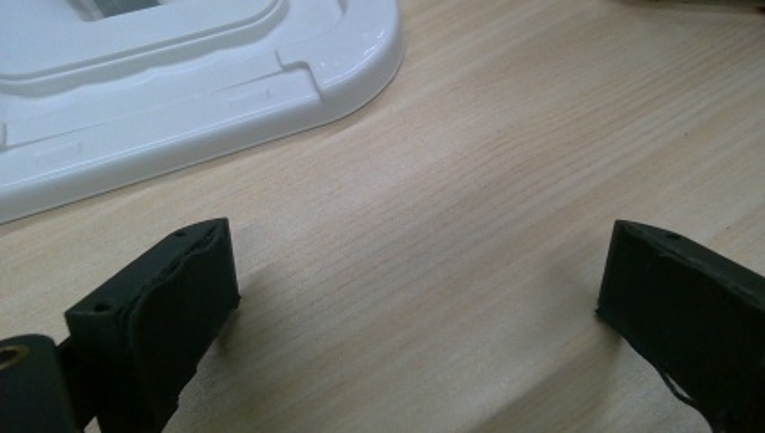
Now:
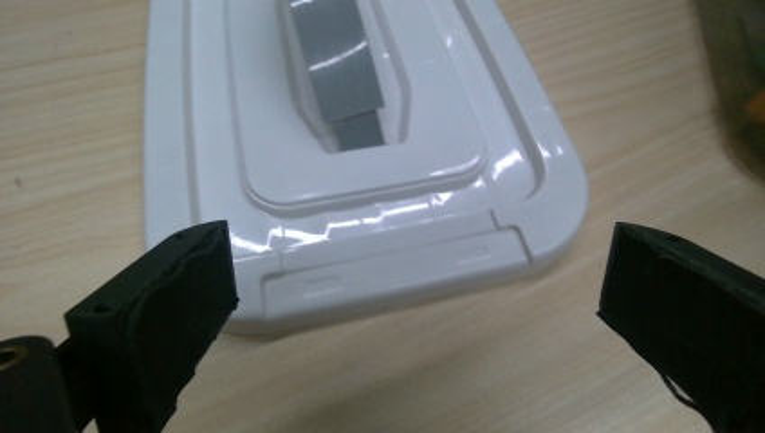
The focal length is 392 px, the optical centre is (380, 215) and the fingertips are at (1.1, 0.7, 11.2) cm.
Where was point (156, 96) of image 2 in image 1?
out of view
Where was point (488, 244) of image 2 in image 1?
[270, 87]
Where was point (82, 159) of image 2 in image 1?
out of view
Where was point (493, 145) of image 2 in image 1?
out of view
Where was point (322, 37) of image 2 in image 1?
out of view
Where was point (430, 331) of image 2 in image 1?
[207, 196]
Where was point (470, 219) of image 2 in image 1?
[250, 64]
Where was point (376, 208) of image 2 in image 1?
[145, 72]
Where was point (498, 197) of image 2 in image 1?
[293, 37]
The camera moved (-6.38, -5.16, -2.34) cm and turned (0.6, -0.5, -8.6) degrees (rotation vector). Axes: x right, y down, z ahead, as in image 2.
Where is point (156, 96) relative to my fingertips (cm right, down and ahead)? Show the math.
In image 1: out of view, so can't triangulate
Depth by eye ≈ 16.3 cm
Right of the camera = (x - centre x) × depth / focal length = (156 - 380) × 16.3 / 392 = -9.3 cm
Down from the camera = (y - centre y) × depth / focal length = (96 - 215) × 16.3 / 392 = -4.9 cm
From the fingertips = (right, down, depth) - fingertips = (-9.3, -4.9, 16.3) - (1.1, 0.7, 11.2) = (-10.4, -5.6, 5.1) cm
Between the fingers? no
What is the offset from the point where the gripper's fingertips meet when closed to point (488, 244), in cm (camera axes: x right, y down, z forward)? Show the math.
In image 1: (270, 87)
Lens distortion: small
Without the rotation = (270, 87) rotated by (-0.6, 0.5, 8.6) degrees = (294, 77)
Disparity in x = 294 - 488 = -194 px
Pixels from centre = 294 - 380 = -86 px
Depth = (focal length × move right - pixels from centre × move ahead) / disparity = (392 × (-6.38) - (-86) × (-2.34)) / (-194) = (-2500.96 - 201.24) / (-194) = -2702.2 / (-194) = 13.9 cm
Right of the camera = (x - centre x) × depth / focal length = (488 - 380) × 13.9 / 392 = 3.8 cm
Down from the camera = (y - centre y) × depth / focal length = (244 - 215) × 13.9 / 392 = 1.0 cm
From the fingertips = (right, down, depth) - fingertips = (3.8, 1.0, 13.9) - (1.1, 0.7, 11.2) = (2.7, 0.3, 2.7) cm
Between the fingers? no
